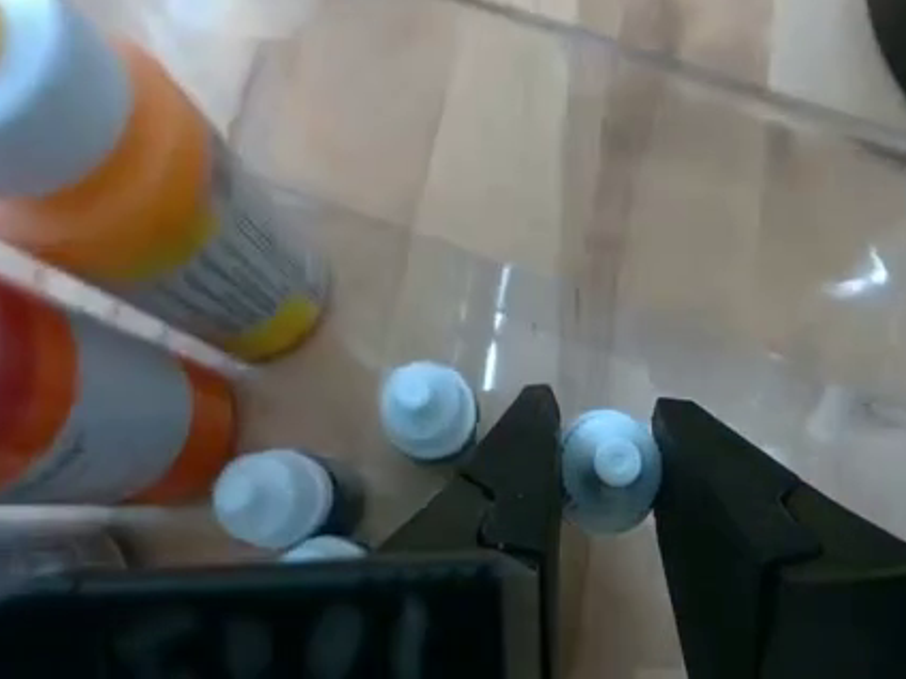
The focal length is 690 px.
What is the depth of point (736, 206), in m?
0.183
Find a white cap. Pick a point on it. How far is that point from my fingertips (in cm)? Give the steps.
Where the fingertips would meet: pixel (614, 422), depth ≈ 11.0 cm
White cap: pixel (272, 490), depth ≈ 11.8 cm
Ahead = object depth - fingertip depth = 11.8 - 11.0 = 0.8 cm
Right of the fingertips ≈ -5.8 cm
Down from the fingertips ≈ 1.3 cm
Distance = sqrt(ahead^2 + right^2 + down^2) = sqrt(0.8^2 + (-5.8)^2 + 1.3^2) = 6.0 cm
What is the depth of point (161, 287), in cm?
11.6
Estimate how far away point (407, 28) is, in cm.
19.9
